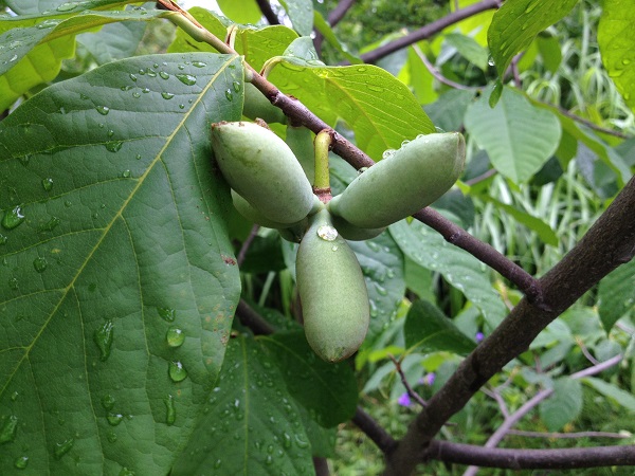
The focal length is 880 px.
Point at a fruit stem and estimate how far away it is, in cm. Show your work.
Position in the image: (323, 164)
Endpoints: (322, 200), (323, 129)
Size in the image = √((323 - 322)² + (200 - 129)²) = 71 px
Physical size ≈ 3.8 cm
Depth = focal length · physical size / size in the image = 880 · 3.8 / 71 = 47.1 cm
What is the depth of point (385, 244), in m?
0.716
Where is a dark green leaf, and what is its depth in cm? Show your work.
Position in the image: (451, 267)
Endpoints: (397, 222), (506, 313)
Size in the image = √((506 - 397)² + (313 - 222)²) = 142 px
Physical size ≈ 11.9 cm
Depth = focal length · physical size / size in the image = 880 · 11.9 / 142 = 73.7 cm
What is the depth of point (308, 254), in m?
0.435
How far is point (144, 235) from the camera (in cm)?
42.4
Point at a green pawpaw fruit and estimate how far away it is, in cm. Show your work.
Position in the image: (331, 291)
Endpoints: (319, 212), (342, 359)
Size in the image = √((342 - 319)² + (359 - 212)²) = 149 px
Physical size ≈ 7.2 cm
Depth = focal length · physical size / size in the image = 880 · 7.2 / 149 = 42.5 cm
